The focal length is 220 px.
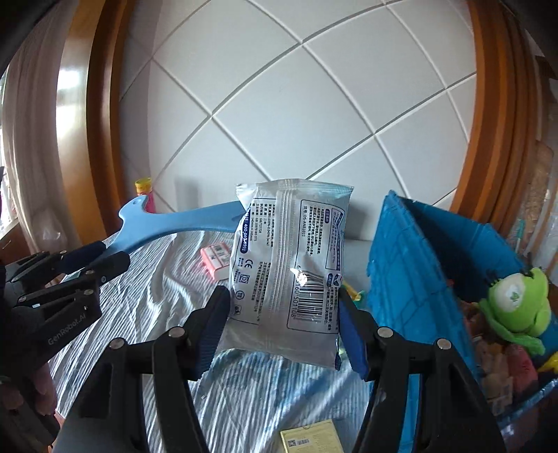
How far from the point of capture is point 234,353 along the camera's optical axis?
0.403m

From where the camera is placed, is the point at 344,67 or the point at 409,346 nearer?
the point at 409,346

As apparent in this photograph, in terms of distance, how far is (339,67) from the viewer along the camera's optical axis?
53.6cm

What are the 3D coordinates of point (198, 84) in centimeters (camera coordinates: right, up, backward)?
(-28.6, 54.2, -58.9)

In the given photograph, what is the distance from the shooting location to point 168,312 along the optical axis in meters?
0.465

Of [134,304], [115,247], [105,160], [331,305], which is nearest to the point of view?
[331,305]

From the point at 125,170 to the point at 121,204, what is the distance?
0.162 metres

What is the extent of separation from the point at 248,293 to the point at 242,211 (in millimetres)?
80

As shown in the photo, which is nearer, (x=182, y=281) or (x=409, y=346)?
(x=409, y=346)

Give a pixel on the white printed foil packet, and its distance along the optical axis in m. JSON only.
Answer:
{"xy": [289, 258], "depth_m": 0.117}

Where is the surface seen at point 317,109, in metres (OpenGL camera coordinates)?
(0.130, 0.427, -0.629)

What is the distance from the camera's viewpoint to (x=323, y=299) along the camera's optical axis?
4.29 inches

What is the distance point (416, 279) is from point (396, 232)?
0.145 meters

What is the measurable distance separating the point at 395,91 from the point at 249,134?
56.0 centimetres

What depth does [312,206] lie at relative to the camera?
0.402 feet

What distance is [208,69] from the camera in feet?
1.830

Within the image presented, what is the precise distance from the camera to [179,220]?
0.566 ft

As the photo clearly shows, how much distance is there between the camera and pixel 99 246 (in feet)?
0.475
